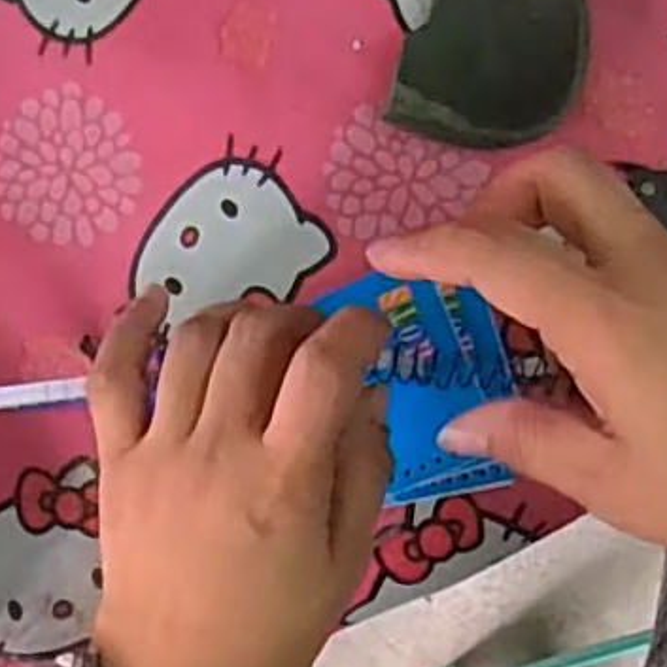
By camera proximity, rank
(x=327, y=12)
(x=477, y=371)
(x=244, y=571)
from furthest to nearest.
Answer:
(x=327, y=12) > (x=477, y=371) > (x=244, y=571)

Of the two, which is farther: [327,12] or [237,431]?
[327,12]

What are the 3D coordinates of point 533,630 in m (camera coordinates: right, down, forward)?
(0.205, 0.304, 1.083)

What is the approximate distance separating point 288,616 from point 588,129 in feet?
0.737

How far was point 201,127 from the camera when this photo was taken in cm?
45.4

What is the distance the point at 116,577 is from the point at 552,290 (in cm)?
16.1

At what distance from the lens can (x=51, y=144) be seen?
46.9 cm

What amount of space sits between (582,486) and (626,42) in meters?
0.213

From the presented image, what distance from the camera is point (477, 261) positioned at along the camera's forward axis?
280 mm

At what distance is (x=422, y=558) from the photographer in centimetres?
41.4

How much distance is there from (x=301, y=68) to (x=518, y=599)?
2.523ft

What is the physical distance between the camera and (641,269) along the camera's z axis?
27.2cm

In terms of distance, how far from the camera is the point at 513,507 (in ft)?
1.345

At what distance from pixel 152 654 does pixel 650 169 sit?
0.253 metres

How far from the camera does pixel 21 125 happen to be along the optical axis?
1.548ft

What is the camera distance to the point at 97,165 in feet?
1.525

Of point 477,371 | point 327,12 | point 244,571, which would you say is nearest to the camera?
point 244,571

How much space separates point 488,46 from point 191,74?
12.5cm

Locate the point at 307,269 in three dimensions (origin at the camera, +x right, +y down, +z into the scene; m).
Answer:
(-0.010, -0.026, 0.439)

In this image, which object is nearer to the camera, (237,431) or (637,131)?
(237,431)

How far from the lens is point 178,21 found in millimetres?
464

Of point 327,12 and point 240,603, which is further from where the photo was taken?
point 327,12

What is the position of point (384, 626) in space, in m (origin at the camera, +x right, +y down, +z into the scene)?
(0.052, 0.302, 1.099)
